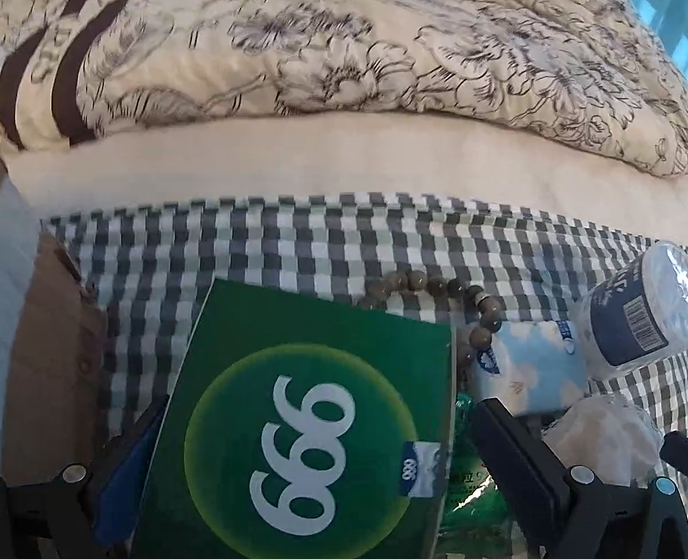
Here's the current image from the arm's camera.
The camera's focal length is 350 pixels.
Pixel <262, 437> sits 78mm from the camera.
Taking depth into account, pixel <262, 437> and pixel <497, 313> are 139mm apart.
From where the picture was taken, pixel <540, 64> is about 254mm away.
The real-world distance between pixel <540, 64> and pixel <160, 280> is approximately 369mm.
